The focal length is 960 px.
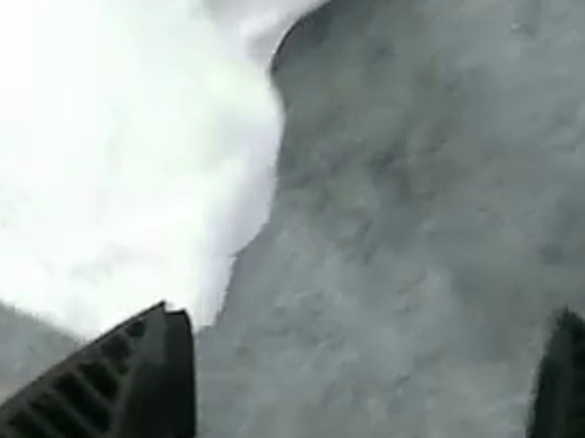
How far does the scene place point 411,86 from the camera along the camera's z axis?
20.1 cm

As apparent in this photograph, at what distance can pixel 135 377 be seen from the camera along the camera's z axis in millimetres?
117

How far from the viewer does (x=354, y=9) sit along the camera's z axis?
194mm

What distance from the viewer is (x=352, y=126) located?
0.672 ft

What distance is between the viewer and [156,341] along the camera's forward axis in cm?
12.6

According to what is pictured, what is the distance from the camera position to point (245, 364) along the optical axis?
0.23 meters

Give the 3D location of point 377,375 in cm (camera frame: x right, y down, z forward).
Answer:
(2.0, 3.7, 23.2)

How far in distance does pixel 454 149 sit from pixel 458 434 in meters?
0.08

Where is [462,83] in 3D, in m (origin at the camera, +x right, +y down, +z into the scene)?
(0.035, -0.028, 0.201)

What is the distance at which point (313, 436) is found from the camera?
240 millimetres

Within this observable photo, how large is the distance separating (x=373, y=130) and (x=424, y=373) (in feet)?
0.21

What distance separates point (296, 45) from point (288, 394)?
87 mm

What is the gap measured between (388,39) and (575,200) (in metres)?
0.06

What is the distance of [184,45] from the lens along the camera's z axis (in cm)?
18.3

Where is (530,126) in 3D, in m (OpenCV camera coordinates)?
(0.050, -0.019, 0.205)

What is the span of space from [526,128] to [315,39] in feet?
0.16

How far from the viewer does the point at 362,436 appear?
0.788 ft

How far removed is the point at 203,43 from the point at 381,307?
0.253 ft
